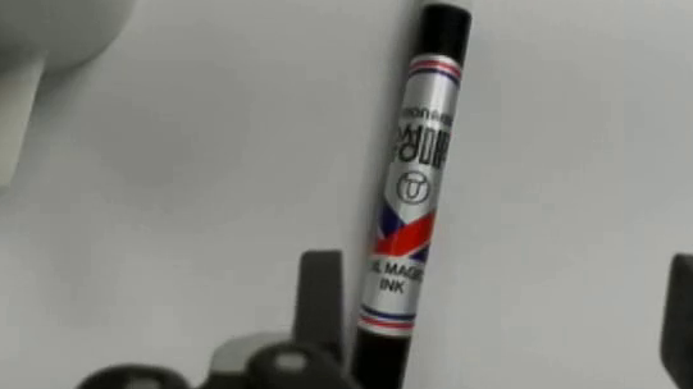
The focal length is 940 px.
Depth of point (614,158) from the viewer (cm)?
28.3 cm

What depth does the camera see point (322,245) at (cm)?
27.0 cm

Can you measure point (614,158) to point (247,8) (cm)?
11.8 cm

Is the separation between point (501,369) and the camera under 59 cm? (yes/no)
Yes

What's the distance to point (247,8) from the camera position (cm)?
27.8 cm

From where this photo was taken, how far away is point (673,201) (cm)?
28.3 cm

